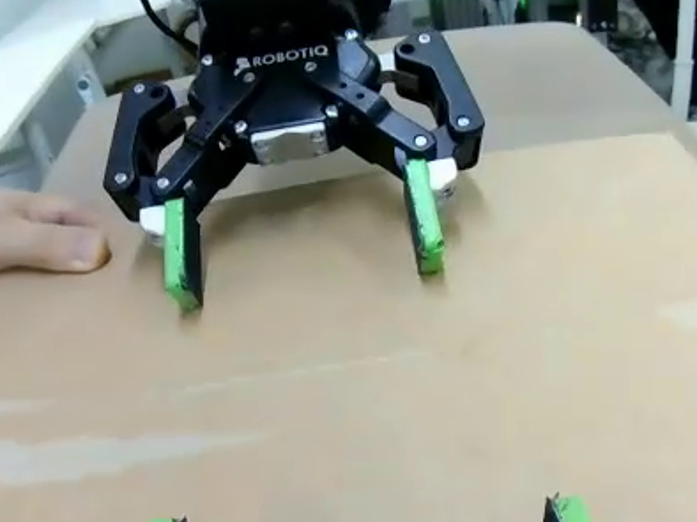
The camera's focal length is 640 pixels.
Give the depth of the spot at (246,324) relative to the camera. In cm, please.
22.7 centimetres
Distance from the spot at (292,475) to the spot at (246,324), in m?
0.069 metres
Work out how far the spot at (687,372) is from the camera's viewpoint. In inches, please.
7.1 inches
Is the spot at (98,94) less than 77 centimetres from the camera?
nope
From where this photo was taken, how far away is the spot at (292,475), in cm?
17.3 centimetres
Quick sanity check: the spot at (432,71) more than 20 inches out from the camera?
nope
